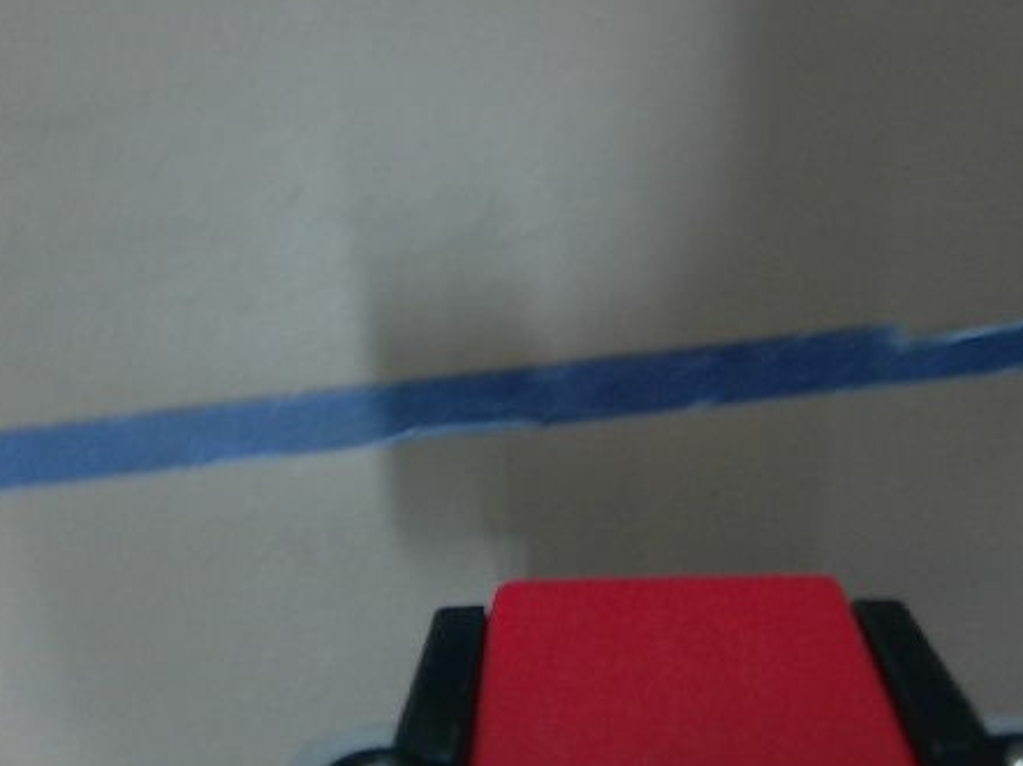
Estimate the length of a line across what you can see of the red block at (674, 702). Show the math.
Actual size ≈ 4.5 cm
Endpoints: (480, 702), (887, 702)
Size in the image = 887 - 480 = 407 px
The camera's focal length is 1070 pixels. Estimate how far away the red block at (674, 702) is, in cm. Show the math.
Distance from the camera = focal length · actual size / size in the image = 1070 · 4.5 / 407 = 11.8 cm
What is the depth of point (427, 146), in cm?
18.0
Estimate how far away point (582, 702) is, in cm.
12.0
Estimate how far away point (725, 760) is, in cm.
11.2
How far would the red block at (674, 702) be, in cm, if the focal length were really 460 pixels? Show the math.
Distance from the camera = focal length · actual size / size in the image = 460 · 4.5 / 407 = 5.1 cm
